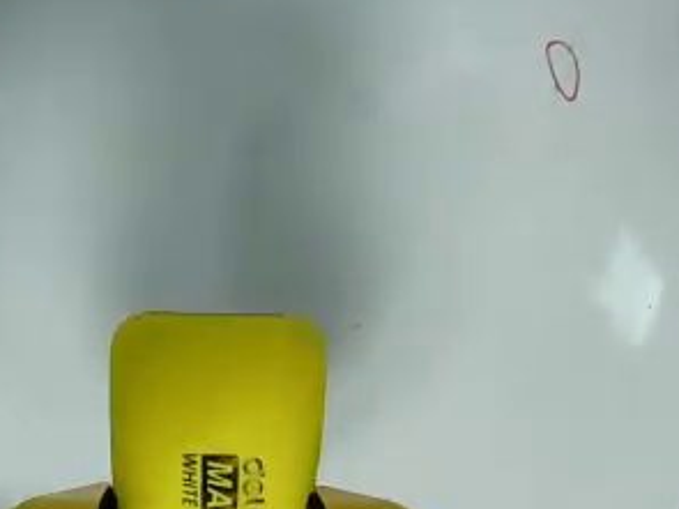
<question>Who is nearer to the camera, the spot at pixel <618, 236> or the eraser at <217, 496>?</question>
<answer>eraser at <217, 496></answer>
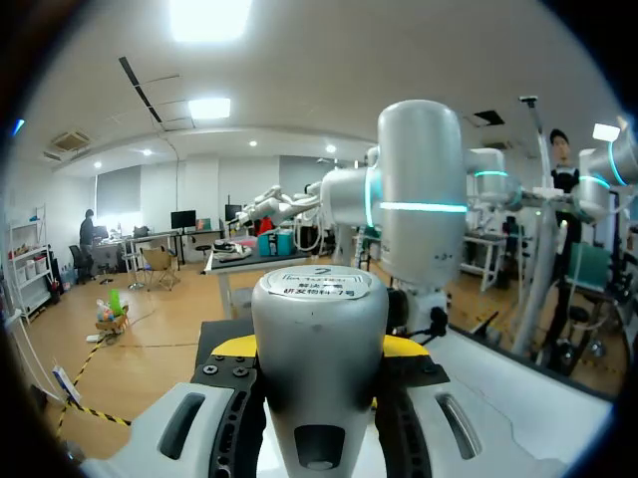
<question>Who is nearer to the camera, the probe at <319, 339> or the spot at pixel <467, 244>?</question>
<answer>probe at <319, 339></answer>
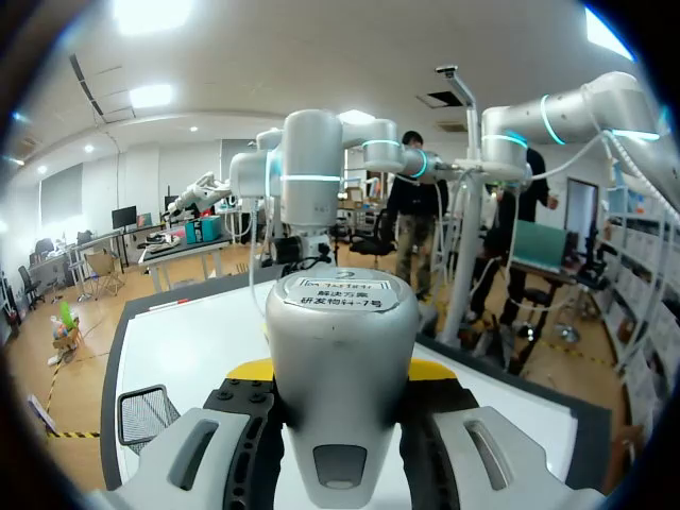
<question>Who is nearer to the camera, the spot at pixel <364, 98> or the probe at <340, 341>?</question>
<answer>probe at <340, 341></answer>
